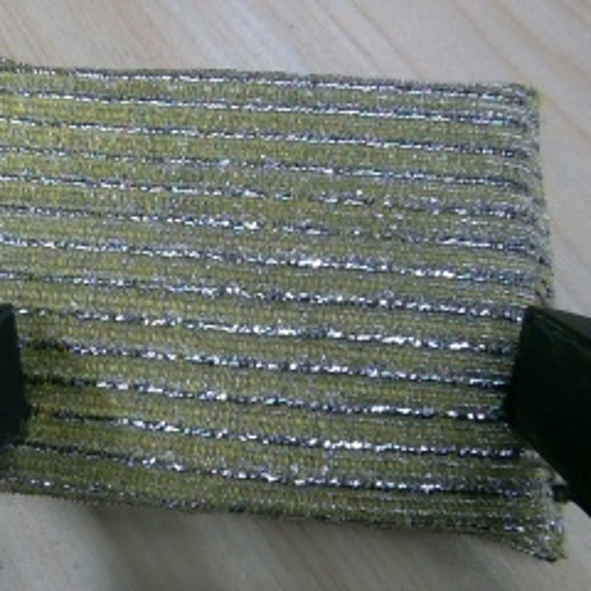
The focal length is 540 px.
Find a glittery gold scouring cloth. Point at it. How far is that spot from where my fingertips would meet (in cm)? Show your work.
Where the fingertips would meet: at (260, 326), depth ≈ 11.2 cm
Glittery gold scouring cloth: at (257, 240), depth ≈ 9.6 cm
Ahead = object depth - fingertip depth = 9.6 - 11.2 = -1.6 cm
Right of the fingertips ≈ -0.2 cm
Down from the fingertips ≈ -1.6 cm
Distance = √(ahead² + right² + down²) = √((-1.6)² + (-0.2)² + (-1.6)²) = 2.3 cm
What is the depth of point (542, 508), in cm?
8.7
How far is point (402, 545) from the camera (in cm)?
10.3
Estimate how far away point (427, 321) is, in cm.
9.0
